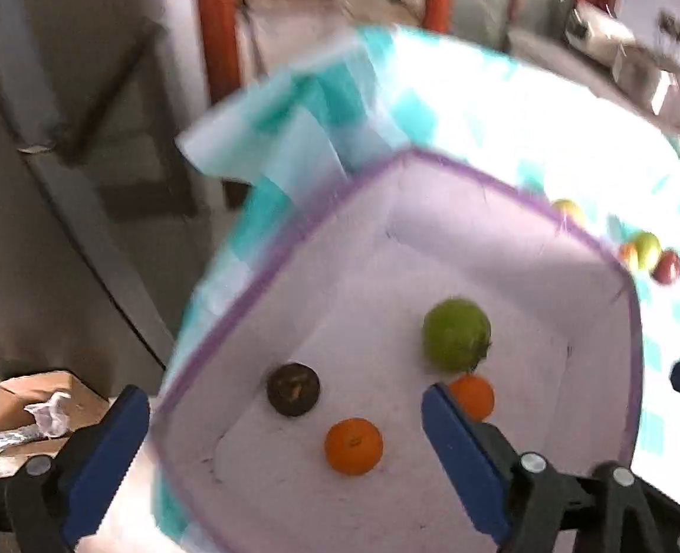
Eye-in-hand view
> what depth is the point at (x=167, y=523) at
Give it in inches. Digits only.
7.8
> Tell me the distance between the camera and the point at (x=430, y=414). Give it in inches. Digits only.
4.1
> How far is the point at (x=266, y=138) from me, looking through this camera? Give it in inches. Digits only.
10.2
